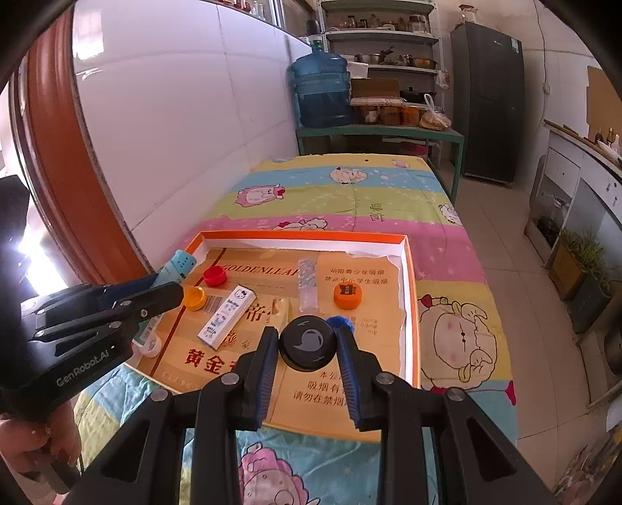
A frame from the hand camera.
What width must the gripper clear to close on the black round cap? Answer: 3 centimeters.
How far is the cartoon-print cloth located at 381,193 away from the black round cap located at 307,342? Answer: 39 centimeters.
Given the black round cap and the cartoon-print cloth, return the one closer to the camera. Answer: The black round cap.
